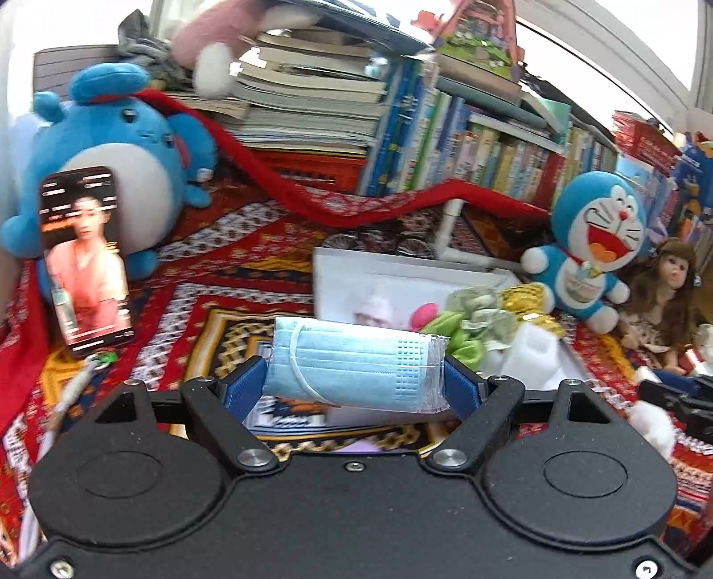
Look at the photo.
Pixel [498, 171] lies at roughly 53.8 cm from the camera.
In this photo, of pixel [460, 481] and pixel [516, 190], the more distant one is pixel [516, 190].
Along the camera's viewing axis, pixel [388, 260] is 43.6 cm out.
Relative to the camera, pixel [522, 229] sits at a depth of 52.1 cm.
The distance from the camera to pixel [428, 100] comes out to 42.0 cm.
Pixel [497, 113] and pixel [498, 171] are 11.1 cm apart.
From where the picture was taken, pixel [497, 113] is about 46.4 cm away.
